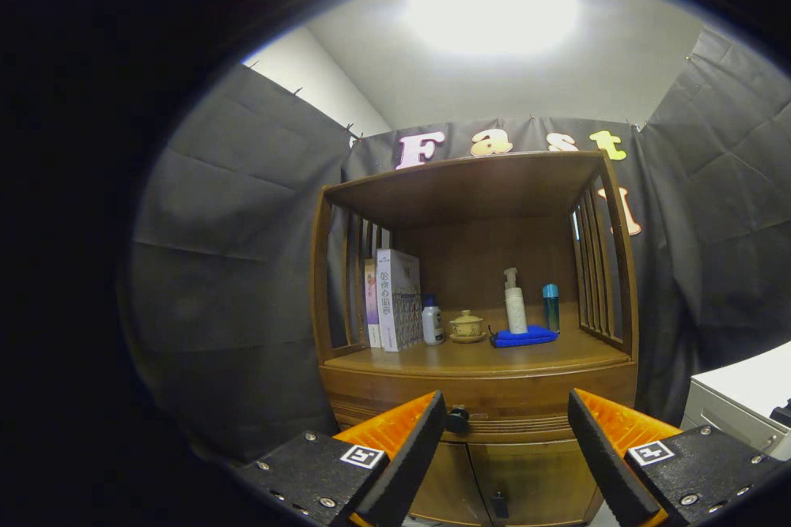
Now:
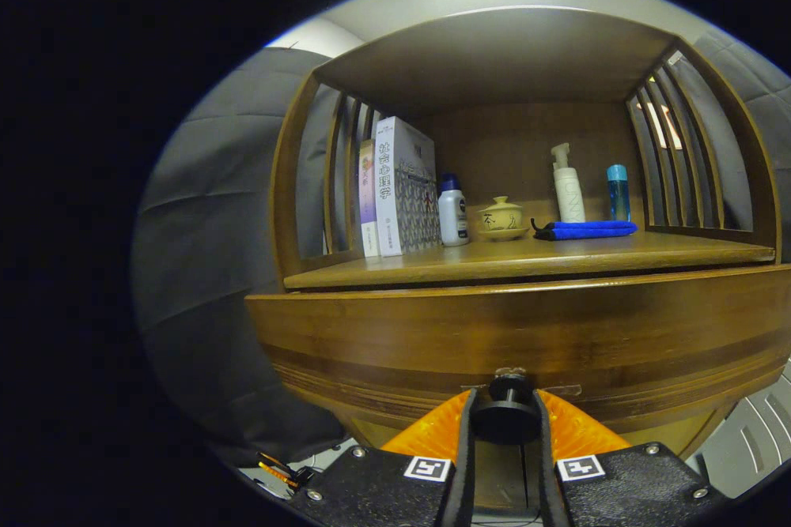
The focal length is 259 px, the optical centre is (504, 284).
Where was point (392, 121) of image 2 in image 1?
[388, 252]
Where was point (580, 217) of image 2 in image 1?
[522, 326]
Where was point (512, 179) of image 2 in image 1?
[477, 289]
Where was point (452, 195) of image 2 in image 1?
[432, 311]
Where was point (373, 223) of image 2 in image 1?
[377, 325]
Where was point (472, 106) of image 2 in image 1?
[448, 224]
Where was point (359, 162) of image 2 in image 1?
[365, 277]
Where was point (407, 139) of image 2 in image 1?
[399, 265]
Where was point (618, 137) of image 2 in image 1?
[560, 250]
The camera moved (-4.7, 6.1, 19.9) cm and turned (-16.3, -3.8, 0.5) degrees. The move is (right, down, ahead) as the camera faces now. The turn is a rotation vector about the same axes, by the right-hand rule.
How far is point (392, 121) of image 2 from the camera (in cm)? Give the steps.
In image 1: (388, 252)
Lens distortion: too large to triangulate
Depth ≈ 28.2 cm
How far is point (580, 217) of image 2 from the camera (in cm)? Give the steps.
In image 1: (522, 326)
Lens distortion: too large to triangulate
Depth ≈ 40.8 cm
